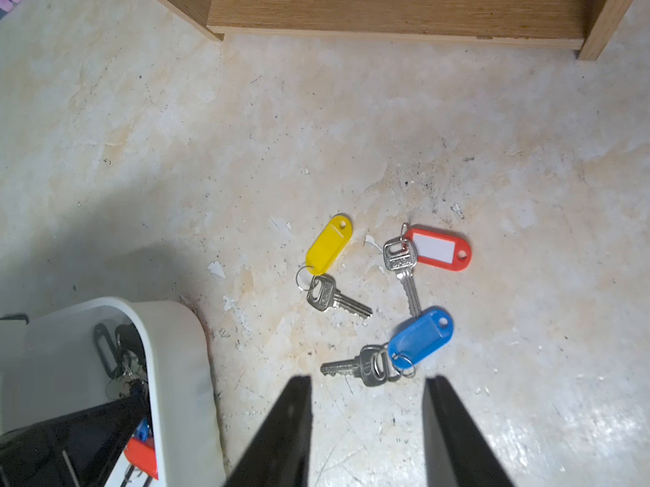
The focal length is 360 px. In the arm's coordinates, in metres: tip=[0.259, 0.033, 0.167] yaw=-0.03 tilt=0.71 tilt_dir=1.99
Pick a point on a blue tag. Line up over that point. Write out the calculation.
Blue tag: pixel (424, 337)
Going straight down, the gripper lands at: (436, 314)
Gap right in the picture: about -0.009 m
Gap up in the picture: about -0.014 m
Picture right, in the arm's axes = (cos(yaw), sin(yaw)) = (cos(-0.03), sin(-0.03)) = (1.000, -0.030)
Picture up, in the arm's axes = (-sin(yaw), cos(yaw)) = (0.030, 1.000)
Move = gap right * picture right + gap up * picture up = -0.009 * (1.000, -0.030) + (-0.014) * (0.030, 1.000) = (-0.009, -0.014) m
Target = tip + move = (0.259, 0.033) + (-0.009, -0.014) = (0.250, 0.019) m
Distance to move = sqrt((-0.009)^2 + (-0.014)^2) = 0.017 m
Lined up before moving (within 0.02 m)? 0.017 < 0.02, so yes
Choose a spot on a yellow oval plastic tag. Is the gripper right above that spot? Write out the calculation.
Yellow oval plastic tag: pixel (336, 234)
Going straight down, the gripper lands at: (436, 314)
Gap right in the picture: about -0.074 m
Gap up in the picture: about 0.052 m
Picture right, in the arm's axes = (cos(yaw), sin(yaw)) = (cos(-0.03), sin(-0.03)) = (1.000, -0.030)
Picture up, in the arm's axes = (-sin(yaw), cos(yaw)) = (0.030, 1.000)
Move = gap right * picture right + gap up * picture up = -0.074 * (1.000, -0.030) + 0.052 * (0.030, 1.000) = (-0.072, 0.054) m
Target = tip + move = (0.259, 0.033) + (-0.072, 0.054) = (0.187, 0.087) m
Distance to move = sqrt((-0.072)^2 + 0.054^2) = 0.090 m
Lined up (within 0.02 m)? 0.090 >= 0.02, so no
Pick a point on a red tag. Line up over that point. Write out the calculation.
Red tag: pixel (445, 251)
Going straight down, the gripper lands at: (436, 314)
Gap right in the picture: about 0.007 m
Gap up in the picture: about 0.039 m
Picture right, in the arm's axes = (cos(yaw), sin(yaw)) = (cos(-0.03), sin(-0.03)) = (1.000, -0.030)
Picture up, in the arm's axes = (-sin(yaw), cos(yaw)) = (0.030, 1.000)
Move = gap right * picture right + gap up * picture up = 0.007 * (1.000, -0.030) + 0.039 * (0.030, 1.000) = (0.008, 0.039) m
Target = tip + move = (0.259, 0.033) + (0.008, 0.039) = (0.267, 0.072) m
Distance to move = sqrt(0.008^2 + 0.039^2) = 0.040 m
Lined up before moving (within 0.02 m)? 0.040 >= 0.02, so no
